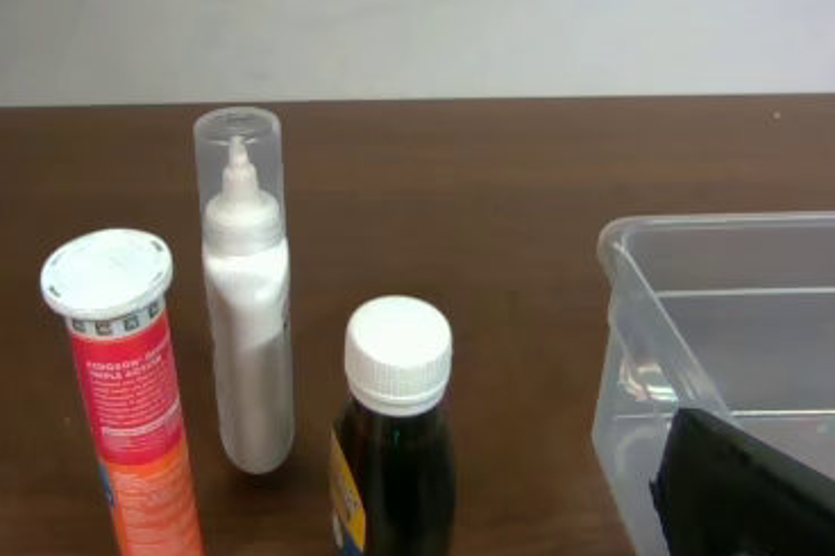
the white cap seen at (395, 341) grip opening (cm) ... 2.8
the white bottle seen at (246, 243) span across (cm) ... 2.8
shallower of the white cap seen at (395, 341) and the white bottle seen at (246, 243) ... white cap
